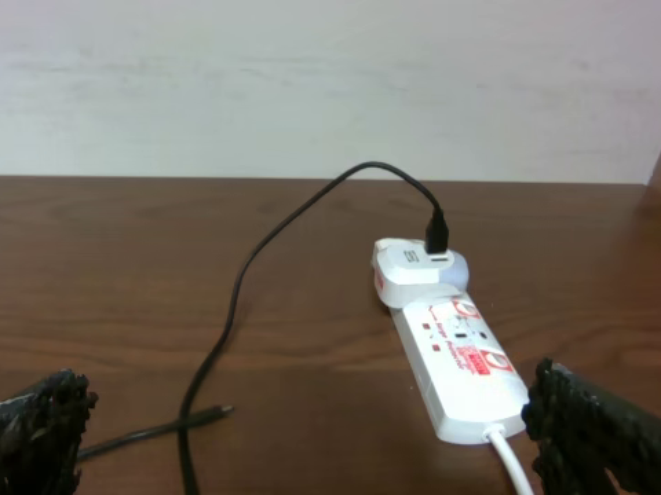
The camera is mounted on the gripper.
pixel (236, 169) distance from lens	60.1 cm
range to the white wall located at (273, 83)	55.0 cm
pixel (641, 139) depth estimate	66.1 cm
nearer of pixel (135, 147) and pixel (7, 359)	pixel (7, 359)
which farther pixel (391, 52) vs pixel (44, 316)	pixel (391, 52)
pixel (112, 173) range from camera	57.9 cm
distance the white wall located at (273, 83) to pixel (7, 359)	41.1 cm
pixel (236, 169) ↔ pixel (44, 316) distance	32.1 cm
